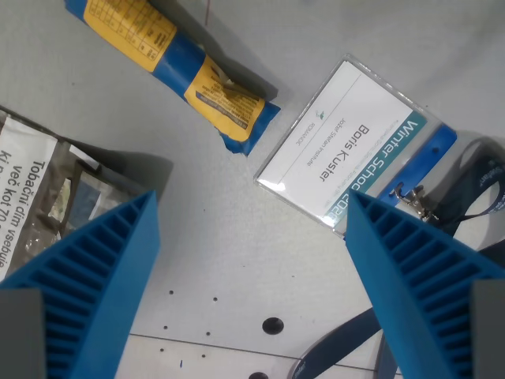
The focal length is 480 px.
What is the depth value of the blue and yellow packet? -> The camera is 10.6 inches from the blue and yellow packet.
